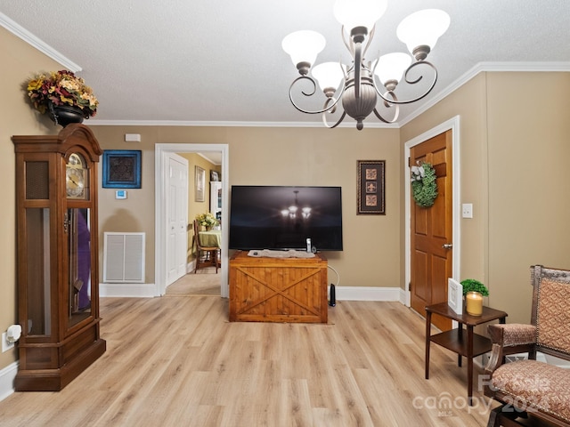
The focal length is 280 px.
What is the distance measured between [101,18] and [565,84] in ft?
11.5

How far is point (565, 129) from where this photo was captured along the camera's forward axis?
2.22m

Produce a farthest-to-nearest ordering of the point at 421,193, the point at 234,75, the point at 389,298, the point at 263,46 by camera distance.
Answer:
1. the point at 389,298
2. the point at 421,193
3. the point at 234,75
4. the point at 263,46

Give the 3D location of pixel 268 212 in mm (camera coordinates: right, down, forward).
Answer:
(-218, -18, 3648)

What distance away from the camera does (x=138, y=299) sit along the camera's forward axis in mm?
3816

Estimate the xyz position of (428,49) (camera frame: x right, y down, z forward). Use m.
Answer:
(0.65, -0.74, 1.24)

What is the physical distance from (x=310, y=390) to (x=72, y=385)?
5.60 ft

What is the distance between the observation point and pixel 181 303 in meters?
3.69

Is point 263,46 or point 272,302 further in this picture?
point 272,302

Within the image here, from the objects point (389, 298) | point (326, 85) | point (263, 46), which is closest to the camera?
point (326, 85)

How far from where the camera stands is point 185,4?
1638mm

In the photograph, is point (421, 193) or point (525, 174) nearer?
point (525, 174)

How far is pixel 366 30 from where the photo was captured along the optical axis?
1.14 metres

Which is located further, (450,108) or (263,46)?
(450,108)

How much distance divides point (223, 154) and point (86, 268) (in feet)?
7.17

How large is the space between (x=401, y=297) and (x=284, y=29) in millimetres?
3468

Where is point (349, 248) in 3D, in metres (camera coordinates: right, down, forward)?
(0.91, 0.50, 3.88)

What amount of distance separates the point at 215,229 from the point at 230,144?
9.35 ft

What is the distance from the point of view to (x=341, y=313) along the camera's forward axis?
3.39 meters

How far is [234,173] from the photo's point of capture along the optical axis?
12.6 ft

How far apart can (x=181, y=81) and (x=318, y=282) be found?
2496mm

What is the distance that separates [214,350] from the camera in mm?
2492

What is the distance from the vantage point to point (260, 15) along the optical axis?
172cm
